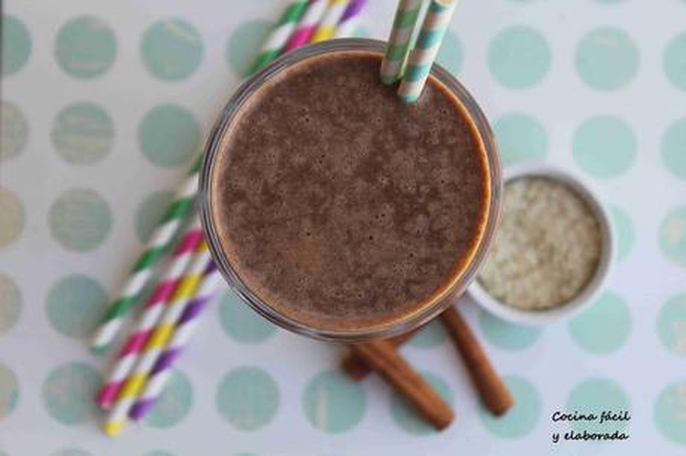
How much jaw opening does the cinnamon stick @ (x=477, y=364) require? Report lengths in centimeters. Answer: About 0.9 centimeters
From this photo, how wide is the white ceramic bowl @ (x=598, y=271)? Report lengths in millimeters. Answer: About 57 millimeters
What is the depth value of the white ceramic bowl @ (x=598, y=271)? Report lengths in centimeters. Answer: About 50.9 centimeters
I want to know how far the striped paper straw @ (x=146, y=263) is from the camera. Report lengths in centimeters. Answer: About 52.3 centimeters
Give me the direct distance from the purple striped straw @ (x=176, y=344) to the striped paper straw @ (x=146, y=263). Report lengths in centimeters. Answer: About 3.4 centimeters
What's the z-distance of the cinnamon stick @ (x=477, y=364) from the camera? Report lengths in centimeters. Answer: About 51.7 centimeters
